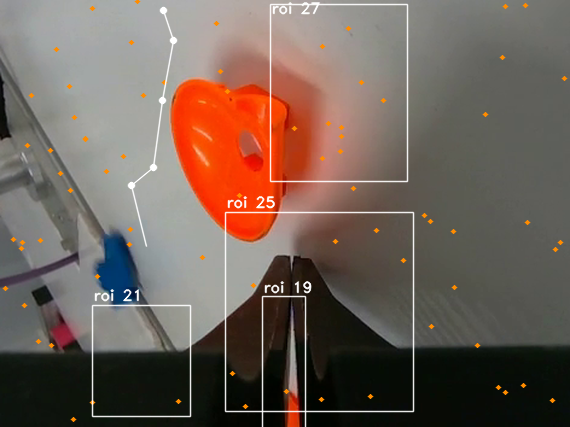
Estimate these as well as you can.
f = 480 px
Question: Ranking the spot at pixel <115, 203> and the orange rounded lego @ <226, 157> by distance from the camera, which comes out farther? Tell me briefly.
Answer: Farther: the spot at pixel <115, 203>

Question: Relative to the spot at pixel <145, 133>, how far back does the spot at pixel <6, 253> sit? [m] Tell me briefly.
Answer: 0.926 m behind.

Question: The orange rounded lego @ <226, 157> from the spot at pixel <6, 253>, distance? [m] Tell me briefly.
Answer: Somewhere around 1.196 m.

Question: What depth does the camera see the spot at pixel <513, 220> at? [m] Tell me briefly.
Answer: 0.089 m.

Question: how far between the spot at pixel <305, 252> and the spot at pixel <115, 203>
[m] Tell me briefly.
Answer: approx 0.188 m

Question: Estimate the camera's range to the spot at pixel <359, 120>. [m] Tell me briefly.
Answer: 0.108 m or so.

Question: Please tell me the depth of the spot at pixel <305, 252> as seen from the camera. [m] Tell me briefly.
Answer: Roughly 0.152 m from the viewpoint.

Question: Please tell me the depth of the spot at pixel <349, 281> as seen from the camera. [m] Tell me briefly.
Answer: Its depth is about 0.139 m.

